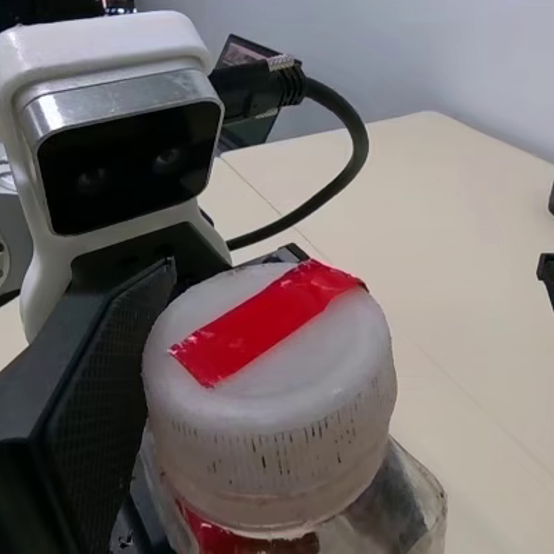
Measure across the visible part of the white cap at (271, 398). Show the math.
Actual span: about 3.9 cm
Opposite edges: (149, 415), (396, 381)
Span in pixels = sqrt((396 - 149)^2 + (415 - 381)^2) = 249 px
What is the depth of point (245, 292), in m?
0.095
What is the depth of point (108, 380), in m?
0.070
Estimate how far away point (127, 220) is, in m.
0.134
